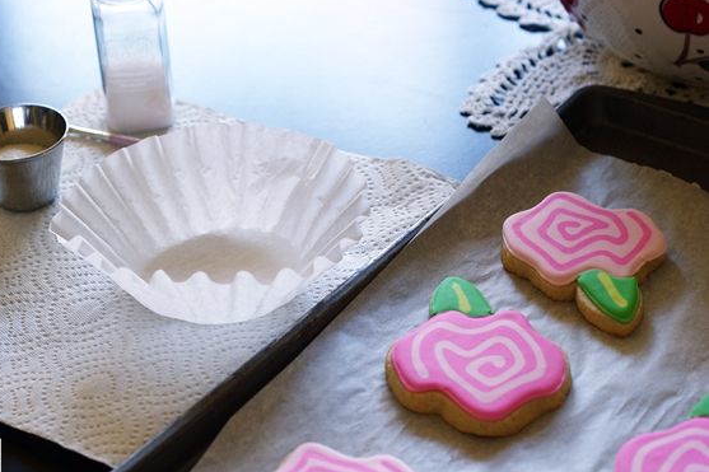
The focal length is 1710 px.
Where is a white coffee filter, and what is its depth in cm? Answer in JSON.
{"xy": [217, 218], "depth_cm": 88.4}
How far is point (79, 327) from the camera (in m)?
0.831
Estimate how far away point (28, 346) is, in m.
0.823
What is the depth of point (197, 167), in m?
0.889
